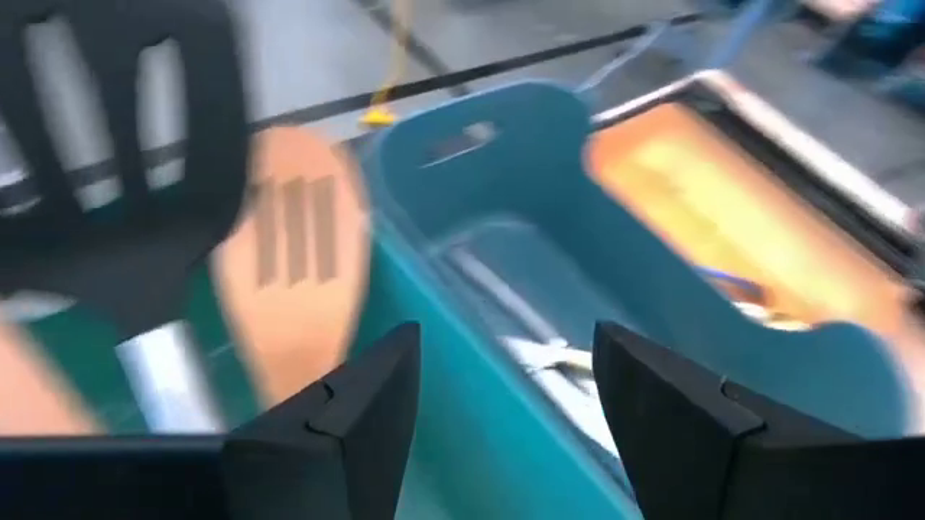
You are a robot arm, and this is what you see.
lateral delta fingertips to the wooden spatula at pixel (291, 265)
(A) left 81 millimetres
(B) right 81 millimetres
(A) left 81 millimetres
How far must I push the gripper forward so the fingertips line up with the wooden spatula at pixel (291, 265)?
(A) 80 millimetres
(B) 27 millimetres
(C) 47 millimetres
(A) 80 millimetres
